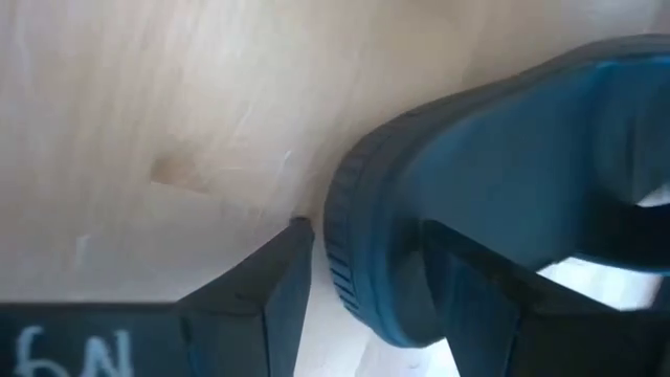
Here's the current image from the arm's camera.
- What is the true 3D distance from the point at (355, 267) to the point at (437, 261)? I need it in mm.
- 24 mm
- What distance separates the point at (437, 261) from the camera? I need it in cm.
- 9.5 cm
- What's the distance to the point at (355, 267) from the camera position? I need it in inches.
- 4.0 in
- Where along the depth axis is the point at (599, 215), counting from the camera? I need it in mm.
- 169 mm
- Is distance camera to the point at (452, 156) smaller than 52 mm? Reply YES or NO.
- NO
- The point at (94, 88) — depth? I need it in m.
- 0.072 m
